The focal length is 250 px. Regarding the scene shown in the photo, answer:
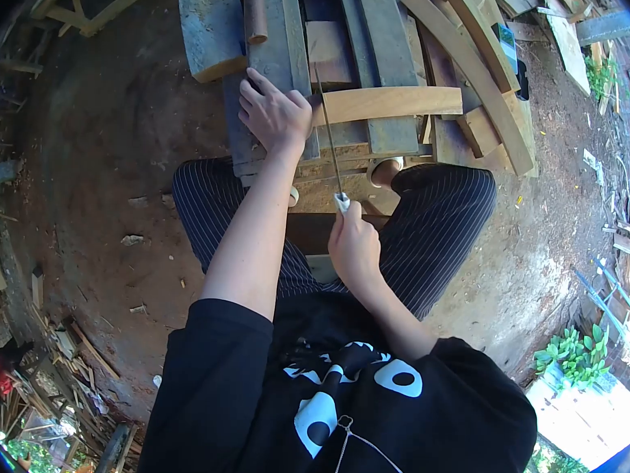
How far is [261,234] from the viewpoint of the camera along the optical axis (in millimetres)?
212

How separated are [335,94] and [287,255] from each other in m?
0.31

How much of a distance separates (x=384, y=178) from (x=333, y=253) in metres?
0.48

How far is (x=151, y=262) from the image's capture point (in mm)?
1112

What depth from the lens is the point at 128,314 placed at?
1.19 metres

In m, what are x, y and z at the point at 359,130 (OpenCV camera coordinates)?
(0.070, -0.167, 0.363)

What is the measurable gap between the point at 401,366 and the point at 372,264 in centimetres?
14.9

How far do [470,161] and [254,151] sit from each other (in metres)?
0.41

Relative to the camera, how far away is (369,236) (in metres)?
0.33

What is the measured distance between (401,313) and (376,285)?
6.3 centimetres

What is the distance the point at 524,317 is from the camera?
1.31 meters

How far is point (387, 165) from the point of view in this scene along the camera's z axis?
759mm

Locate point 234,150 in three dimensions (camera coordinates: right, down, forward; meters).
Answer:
(-0.144, -0.152, 0.411)

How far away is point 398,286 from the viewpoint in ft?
1.46

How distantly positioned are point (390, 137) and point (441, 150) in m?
0.12

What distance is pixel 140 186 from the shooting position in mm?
981

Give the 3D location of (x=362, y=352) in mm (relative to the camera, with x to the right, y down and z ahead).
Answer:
(57, 140, 275)

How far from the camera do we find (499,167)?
403 mm
